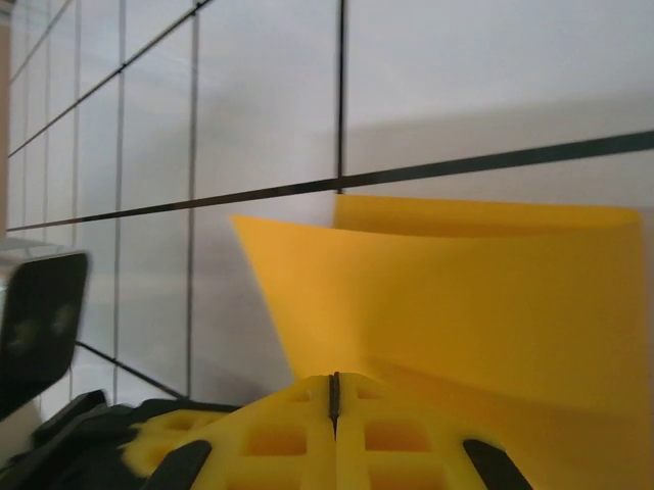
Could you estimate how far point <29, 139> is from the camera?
467mm
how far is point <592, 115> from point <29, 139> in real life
565mm
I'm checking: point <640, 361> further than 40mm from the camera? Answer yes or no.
yes
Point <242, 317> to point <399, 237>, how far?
86mm
